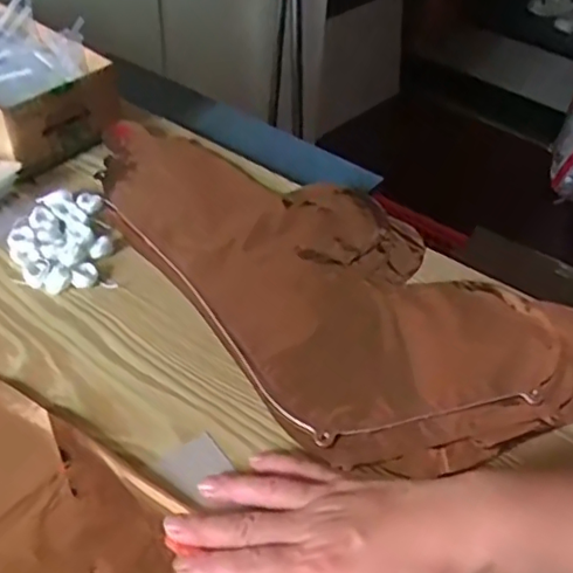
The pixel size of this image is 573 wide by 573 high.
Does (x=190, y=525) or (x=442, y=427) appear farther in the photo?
(x=442, y=427)

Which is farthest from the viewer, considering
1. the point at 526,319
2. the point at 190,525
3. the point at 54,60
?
the point at 54,60

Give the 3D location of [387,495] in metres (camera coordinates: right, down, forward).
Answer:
(0.054, 0.112, 0.344)

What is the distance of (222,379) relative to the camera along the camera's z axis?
460 mm

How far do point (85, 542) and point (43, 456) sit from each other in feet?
0.214

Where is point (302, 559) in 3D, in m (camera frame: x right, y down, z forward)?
(0.008, 0.140, 0.328)

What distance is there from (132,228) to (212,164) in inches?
4.49

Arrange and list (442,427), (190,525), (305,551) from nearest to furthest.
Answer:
1. (305,551)
2. (190,525)
3. (442,427)

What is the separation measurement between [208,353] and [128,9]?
0.815 meters

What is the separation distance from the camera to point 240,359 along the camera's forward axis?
18.63 inches

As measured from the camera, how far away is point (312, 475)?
0.376 m

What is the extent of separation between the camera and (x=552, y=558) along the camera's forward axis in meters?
0.309

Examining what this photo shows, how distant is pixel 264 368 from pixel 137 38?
2.790 feet

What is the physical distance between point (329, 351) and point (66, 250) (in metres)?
0.233

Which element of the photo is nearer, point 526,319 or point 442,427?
point 442,427

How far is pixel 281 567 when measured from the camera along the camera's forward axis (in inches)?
12.97

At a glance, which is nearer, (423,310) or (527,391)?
(527,391)

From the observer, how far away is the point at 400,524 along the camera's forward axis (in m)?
0.323

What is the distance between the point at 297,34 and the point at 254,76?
0.123m

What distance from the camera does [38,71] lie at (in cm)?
65.5

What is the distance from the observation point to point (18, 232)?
0.559 m

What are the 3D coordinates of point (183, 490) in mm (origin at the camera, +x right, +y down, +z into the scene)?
(-62, 125, 395)

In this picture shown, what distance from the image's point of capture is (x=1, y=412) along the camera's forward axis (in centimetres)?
42.4
